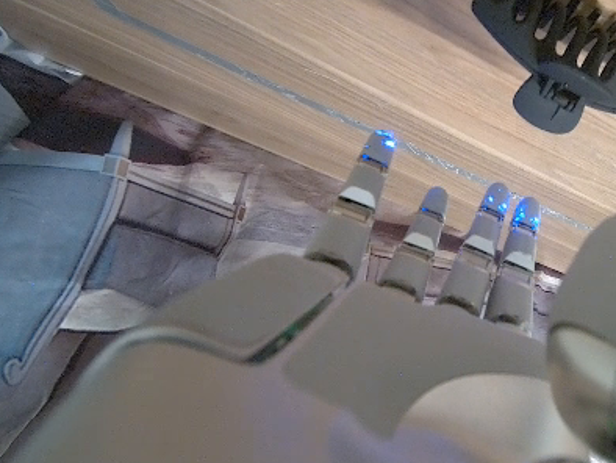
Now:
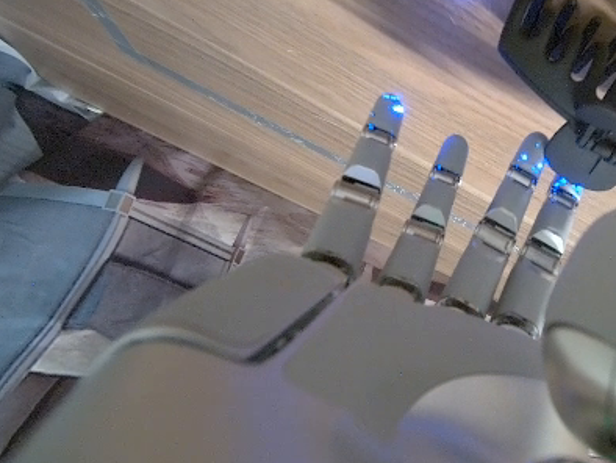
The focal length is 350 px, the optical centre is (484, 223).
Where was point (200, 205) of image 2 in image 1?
[196, 166]
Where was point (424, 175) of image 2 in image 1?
[416, 124]
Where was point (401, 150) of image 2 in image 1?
[393, 101]
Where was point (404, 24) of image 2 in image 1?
out of view
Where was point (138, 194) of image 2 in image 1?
[133, 158]
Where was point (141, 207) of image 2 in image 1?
[138, 170]
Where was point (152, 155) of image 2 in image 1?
[141, 117]
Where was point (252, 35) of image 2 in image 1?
out of view
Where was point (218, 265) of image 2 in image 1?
[221, 222]
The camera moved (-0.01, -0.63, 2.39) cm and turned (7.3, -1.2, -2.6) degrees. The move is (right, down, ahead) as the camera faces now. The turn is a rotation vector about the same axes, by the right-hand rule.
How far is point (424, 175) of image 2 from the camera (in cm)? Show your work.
Same point in image 1: (416, 124)
Lens distortion: small, but non-square pixels can throw off triangulation
Depth ~ 32.5 cm
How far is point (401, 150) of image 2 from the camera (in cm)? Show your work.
Same point in image 1: (393, 101)
Lens distortion: small, but non-square pixels can throw off triangulation
Depth ~ 29.8 cm
